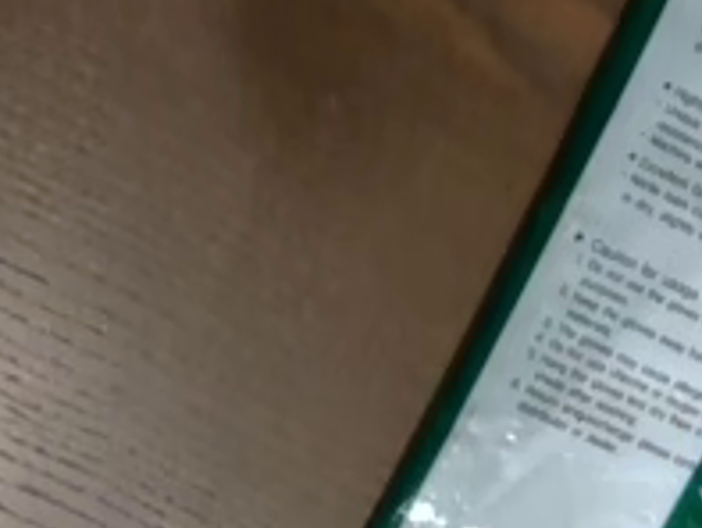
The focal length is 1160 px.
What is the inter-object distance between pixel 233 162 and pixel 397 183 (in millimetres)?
33

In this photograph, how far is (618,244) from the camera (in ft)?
0.758

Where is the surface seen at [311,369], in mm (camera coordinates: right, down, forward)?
(-8, 22, 240)

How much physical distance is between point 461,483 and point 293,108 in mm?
83

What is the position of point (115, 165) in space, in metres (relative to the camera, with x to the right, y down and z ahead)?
(-0.046, -0.019, 0.229)

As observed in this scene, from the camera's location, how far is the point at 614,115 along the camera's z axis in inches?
9.00

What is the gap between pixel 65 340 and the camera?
0.767 feet

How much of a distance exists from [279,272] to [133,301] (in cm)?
3.0

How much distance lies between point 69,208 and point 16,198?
0.010 m

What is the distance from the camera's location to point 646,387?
0.234 meters

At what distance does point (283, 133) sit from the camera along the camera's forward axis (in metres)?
0.231

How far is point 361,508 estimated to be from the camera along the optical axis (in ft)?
0.806

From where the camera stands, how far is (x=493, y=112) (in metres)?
0.234

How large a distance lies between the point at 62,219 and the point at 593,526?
0.125 meters

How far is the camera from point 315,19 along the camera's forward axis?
22.7 centimetres

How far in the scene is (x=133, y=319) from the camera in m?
0.234

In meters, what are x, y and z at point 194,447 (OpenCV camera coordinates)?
(-0.033, 0.038, 0.240)
